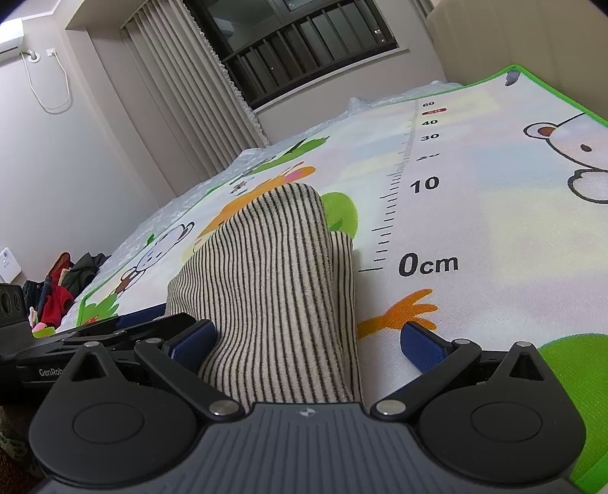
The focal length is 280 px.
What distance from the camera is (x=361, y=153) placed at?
1.516ft

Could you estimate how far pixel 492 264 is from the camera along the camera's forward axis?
0.490 feet

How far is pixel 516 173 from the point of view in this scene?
0.668 ft

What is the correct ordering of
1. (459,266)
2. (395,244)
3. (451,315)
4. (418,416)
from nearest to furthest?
(418,416) < (451,315) < (459,266) < (395,244)

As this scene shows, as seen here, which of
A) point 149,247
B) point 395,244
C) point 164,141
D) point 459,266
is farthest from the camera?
point 164,141

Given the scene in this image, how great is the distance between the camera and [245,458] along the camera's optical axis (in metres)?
0.042

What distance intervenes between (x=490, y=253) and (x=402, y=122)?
46.9 centimetres

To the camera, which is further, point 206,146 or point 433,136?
point 206,146

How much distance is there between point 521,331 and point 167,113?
2712 mm

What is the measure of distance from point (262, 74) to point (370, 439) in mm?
2535

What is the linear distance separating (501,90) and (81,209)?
2023 millimetres

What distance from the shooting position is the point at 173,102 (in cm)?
200.5

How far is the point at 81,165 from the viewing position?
1.336m

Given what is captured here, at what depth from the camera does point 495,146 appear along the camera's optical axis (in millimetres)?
264

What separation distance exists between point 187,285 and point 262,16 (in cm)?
249.1

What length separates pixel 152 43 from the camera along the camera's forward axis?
5.467ft

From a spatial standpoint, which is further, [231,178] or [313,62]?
[313,62]

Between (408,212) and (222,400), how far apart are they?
22.6 centimetres

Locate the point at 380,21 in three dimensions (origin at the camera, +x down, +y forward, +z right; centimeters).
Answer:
(-176.1, 150.5, 54.5)

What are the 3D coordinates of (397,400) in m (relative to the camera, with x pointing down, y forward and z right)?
(0.035, 0.060, 0.022)

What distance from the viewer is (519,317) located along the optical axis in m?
0.112

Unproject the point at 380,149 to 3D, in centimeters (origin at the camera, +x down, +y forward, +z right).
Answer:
(-18.1, 43.5, 12.2)

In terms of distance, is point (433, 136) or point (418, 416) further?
point (433, 136)
